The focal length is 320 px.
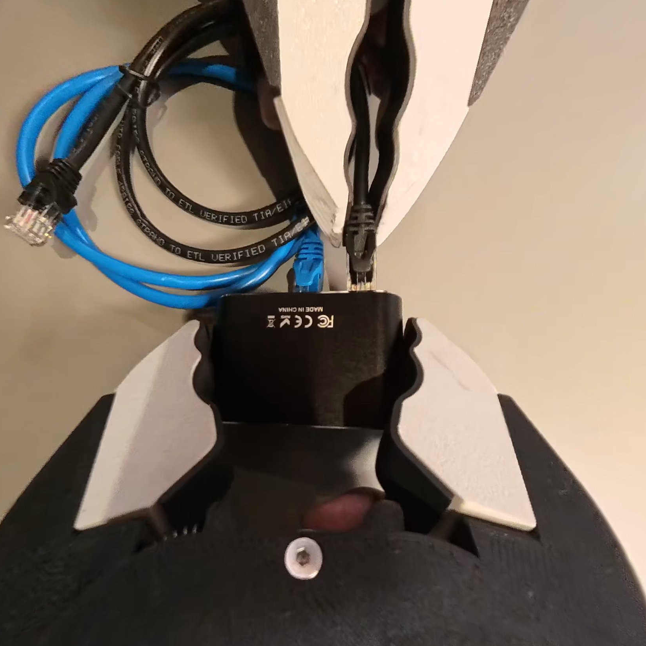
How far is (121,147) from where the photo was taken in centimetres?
14.9

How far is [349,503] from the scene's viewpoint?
5.07 inches

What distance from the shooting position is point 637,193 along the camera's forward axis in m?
0.201

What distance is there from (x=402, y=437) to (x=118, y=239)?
150 mm

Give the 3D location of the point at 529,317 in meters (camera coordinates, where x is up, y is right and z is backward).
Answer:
(0.002, 0.107, -0.170)

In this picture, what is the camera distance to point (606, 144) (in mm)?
206

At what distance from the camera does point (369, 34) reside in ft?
0.437

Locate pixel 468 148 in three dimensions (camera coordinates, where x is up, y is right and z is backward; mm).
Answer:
(98, 82, -190)

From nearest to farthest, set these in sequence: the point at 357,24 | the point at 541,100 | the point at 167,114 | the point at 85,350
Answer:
1. the point at 357,24
2. the point at 85,350
3. the point at 167,114
4. the point at 541,100

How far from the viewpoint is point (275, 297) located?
0.125 m

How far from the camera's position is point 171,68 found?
0.160 meters

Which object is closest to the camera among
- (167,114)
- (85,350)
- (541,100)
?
(85,350)

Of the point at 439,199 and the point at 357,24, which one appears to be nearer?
the point at 357,24

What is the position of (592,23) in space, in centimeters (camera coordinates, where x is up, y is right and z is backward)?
(19.8, 17.8, -23.0)

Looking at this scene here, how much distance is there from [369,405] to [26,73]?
23.0cm

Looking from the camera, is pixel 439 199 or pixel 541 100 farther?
pixel 541 100

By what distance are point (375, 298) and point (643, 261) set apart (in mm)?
177

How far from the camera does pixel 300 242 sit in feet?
0.496

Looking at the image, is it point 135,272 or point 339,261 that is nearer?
point 135,272

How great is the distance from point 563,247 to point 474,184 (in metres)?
0.060

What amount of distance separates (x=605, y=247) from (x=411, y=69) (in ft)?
0.520

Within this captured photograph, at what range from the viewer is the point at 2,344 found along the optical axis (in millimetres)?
128

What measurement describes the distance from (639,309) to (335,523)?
7.80 inches
